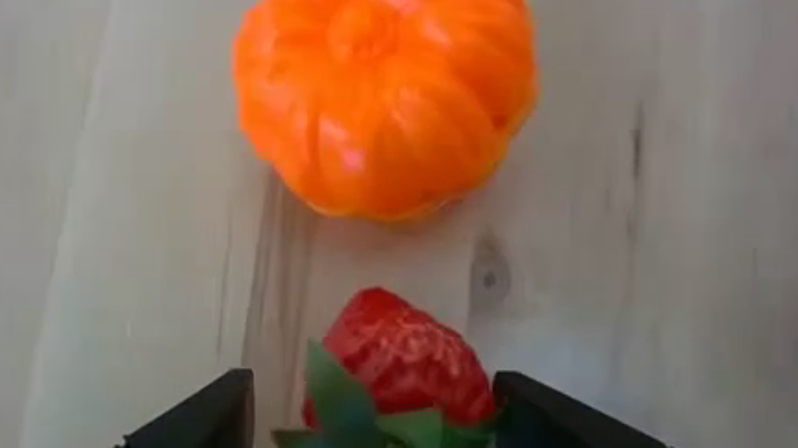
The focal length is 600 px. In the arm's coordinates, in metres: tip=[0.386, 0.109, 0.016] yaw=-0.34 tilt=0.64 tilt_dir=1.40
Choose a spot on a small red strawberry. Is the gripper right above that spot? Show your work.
Small red strawberry: pixel (404, 360)
Going straight down, the gripper lands at: (375, 395)
Error right in the image ≈ 0.005 m
Error up in the image ≈ 0.004 m
Image right, in the arm's axes = (cos(yaw), sin(yaw)) = (cos(-0.34), sin(-0.34)) = (0.943, -0.333)
Image up, in the arm's axes = (-sin(yaw), cos(yaw)) = (0.333, 0.943)
Move = error right · image right + error up · image up = 0.005 · (0.943, -0.333) + 0.004 · (0.333, 0.943) = (0.006, 0.002) m
Goal = tip + move = (0.386, 0.109) + (0.006, 0.002) = (0.392, 0.111) m
Length of the move = √(0.006² + 0.002²) = 0.006 m
Lined up (within 0.02 m)? 0.006 < 0.02, so yes
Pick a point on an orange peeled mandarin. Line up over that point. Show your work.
Orange peeled mandarin: pixel (384, 73)
Going straight down, the gripper lands at: (375, 395)
Error right in the image ≈ 0.004 m
Error up in the image ≈ 0.046 m
Image right, in the arm's axes = (cos(yaw), sin(yaw)) = (cos(-0.34), sin(-0.34)) = (0.943, -0.333)
Image up, in the arm's axes = (-sin(yaw), cos(yaw)) = (0.333, 0.943)
Move = error right · image right + error up · image up = 0.004 · (0.943, -0.333) + 0.046 · (0.333, 0.943) = (0.019, 0.042) m
Goal = tip + move = (0.386, 0.109) + (0.019, 0.042) = (0.405, 0.151) m
Length of the move = √(0.019² + 0.042²) = 0.046 m
Lined up before the move (within 0.02 m)? 0.046 ≥ 0.02, so no
